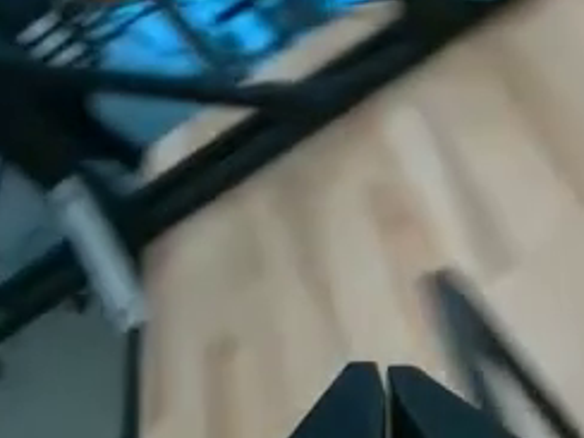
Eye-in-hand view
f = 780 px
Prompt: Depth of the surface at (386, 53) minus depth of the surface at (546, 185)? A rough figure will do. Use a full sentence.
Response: Compared with the surface at (546, 185), the surface at (386, 53) is farther from the lens by 201 millimeters.

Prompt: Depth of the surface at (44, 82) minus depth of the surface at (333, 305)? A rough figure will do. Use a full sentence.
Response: Compared with the surface at (333, 305), the surface at (44, 82) is farther from the lens by 131 millimeters.

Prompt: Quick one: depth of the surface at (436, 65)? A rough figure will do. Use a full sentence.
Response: By my estimate, the surface at (436, 65) is 703 millimeters from the camera.

